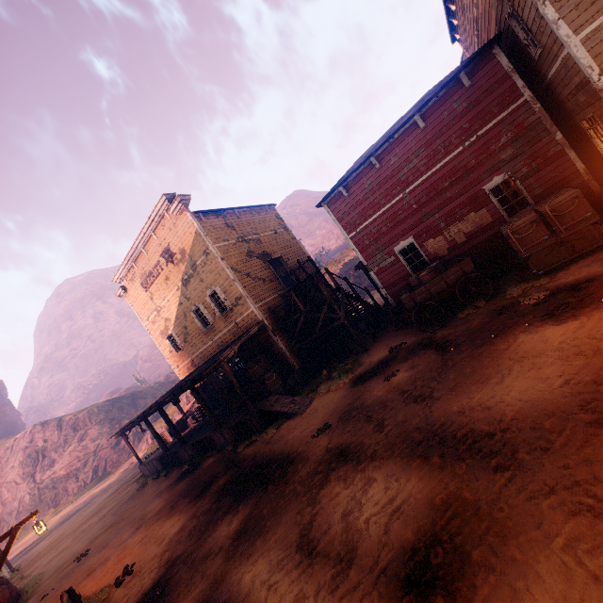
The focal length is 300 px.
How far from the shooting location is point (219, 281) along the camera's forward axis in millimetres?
16859

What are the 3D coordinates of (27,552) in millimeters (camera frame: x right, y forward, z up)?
(-21546, 23734, -19766)

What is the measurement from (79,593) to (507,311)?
1607 centimetres

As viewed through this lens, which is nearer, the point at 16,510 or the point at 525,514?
the point at 525,514

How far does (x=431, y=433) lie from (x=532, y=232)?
7.47m

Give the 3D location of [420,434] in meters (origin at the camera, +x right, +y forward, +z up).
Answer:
(2.44, 6.18, -2.73)

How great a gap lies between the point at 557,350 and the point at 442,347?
3.66 m

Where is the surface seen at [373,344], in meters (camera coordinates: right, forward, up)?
(3.58, 14.97, -2.13)

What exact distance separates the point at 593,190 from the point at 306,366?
44.1 ft

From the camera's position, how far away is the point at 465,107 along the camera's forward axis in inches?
427

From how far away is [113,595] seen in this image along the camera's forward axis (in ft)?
26.9

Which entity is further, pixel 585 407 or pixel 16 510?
pixel 16 510

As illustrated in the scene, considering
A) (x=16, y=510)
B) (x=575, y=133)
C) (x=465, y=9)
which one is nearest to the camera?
(x=575, y=133)

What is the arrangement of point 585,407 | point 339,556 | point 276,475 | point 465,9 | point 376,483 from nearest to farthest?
point 585,407
point 339,556
point 376,483
point 276,475
point 465,9

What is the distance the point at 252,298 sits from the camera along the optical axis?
16.5 m

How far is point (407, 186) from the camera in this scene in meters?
12.6

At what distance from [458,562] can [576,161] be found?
12.2m

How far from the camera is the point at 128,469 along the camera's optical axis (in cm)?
3108

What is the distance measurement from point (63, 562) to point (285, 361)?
14.2 metres

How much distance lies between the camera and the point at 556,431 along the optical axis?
4.30 metres

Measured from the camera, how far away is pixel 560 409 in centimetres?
461

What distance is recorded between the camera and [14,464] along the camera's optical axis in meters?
46.4

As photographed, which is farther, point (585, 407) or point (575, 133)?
point (575, 133)
